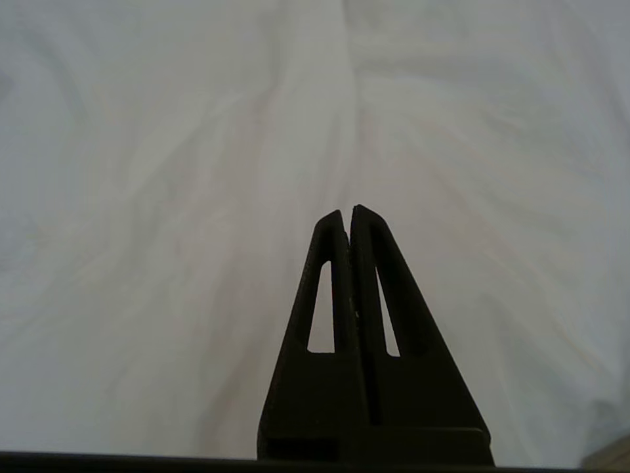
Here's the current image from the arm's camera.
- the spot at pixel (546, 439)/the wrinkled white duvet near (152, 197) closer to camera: The spot at pixel (546, 439).
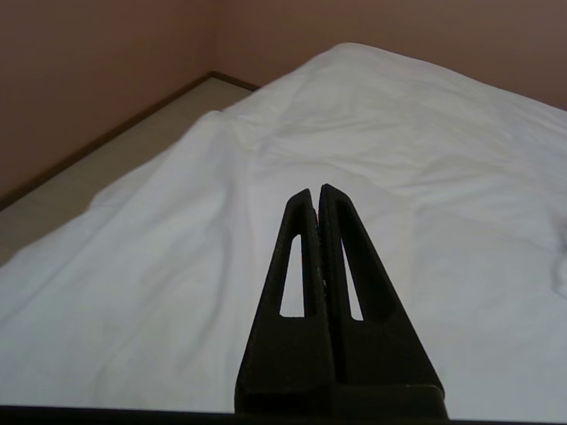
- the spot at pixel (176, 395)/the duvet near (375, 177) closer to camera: The spot at pixel (176, 395).
